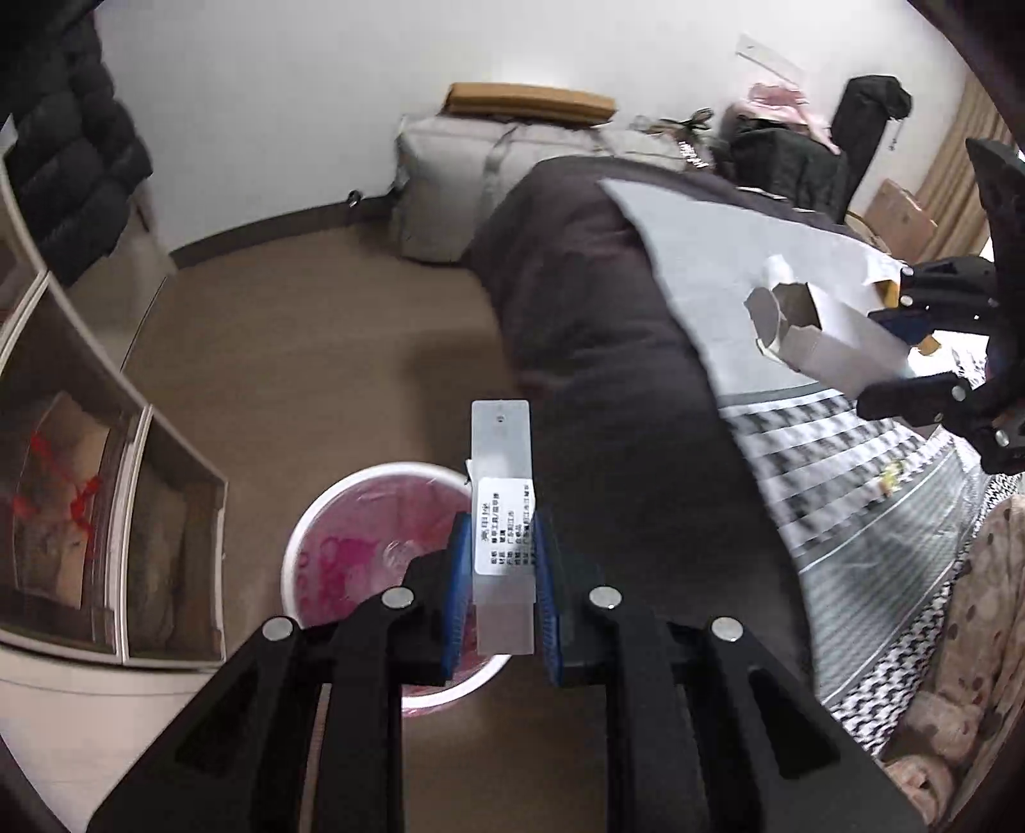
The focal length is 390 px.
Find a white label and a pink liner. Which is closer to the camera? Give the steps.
White label: at (502, 513), depth ≈ 11.7 cm
Pink liner: at (359, 544), depth ≈ 49.5 cm
Compare the depths: 11.7 < 49.5
Answer: white label
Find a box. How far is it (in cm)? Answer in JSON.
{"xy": [826, 340], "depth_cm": 10.1}
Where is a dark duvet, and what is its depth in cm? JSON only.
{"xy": [595, 307], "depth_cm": 31.0}
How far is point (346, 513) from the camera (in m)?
0.434
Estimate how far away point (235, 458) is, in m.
0.686
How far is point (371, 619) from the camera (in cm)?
7.1
